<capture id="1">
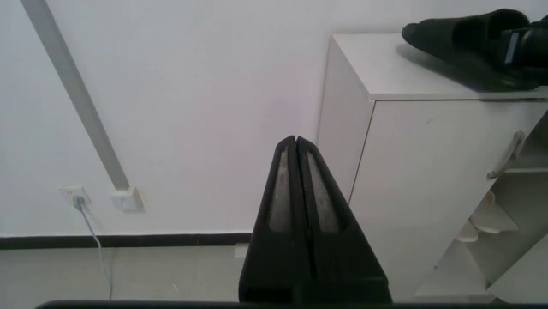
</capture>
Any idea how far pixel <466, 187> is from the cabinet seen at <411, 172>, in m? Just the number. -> 0.114
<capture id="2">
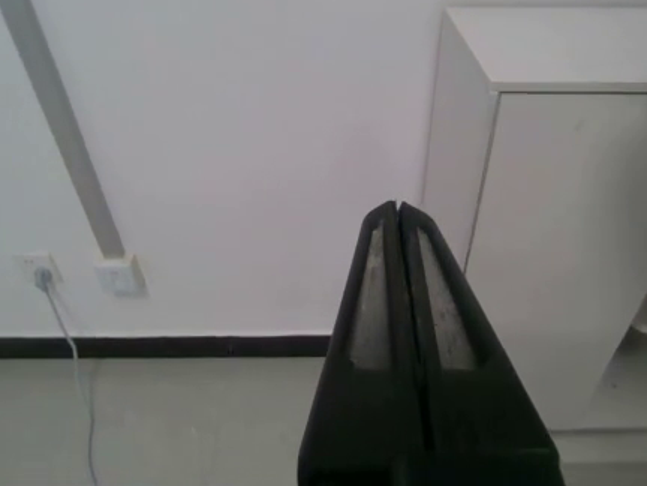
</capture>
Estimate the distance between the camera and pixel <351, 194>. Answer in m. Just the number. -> 0.822
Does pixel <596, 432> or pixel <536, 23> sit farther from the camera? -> pixel <596, 432>
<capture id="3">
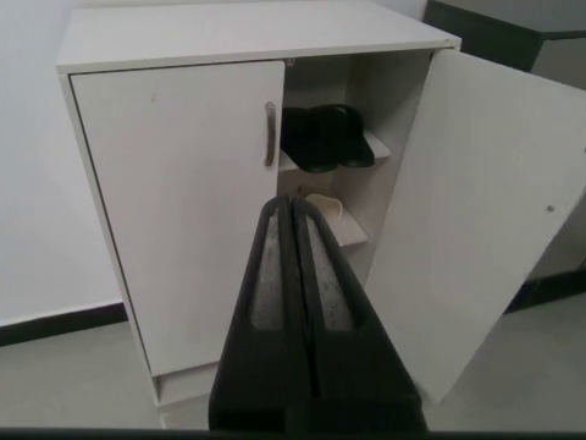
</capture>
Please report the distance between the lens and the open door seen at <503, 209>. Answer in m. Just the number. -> 0.549
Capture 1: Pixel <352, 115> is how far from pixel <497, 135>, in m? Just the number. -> 0.199
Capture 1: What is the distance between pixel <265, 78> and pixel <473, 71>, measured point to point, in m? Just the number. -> 0.383
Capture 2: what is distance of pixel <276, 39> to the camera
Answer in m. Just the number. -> 0.668
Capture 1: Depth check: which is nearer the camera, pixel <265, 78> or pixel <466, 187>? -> pixel <466, 187>
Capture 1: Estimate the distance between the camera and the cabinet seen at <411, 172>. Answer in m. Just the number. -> 0.428
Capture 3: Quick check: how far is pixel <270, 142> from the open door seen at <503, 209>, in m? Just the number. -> 0.317
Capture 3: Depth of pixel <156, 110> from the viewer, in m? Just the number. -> 0.432
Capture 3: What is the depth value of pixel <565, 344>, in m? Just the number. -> 1.113
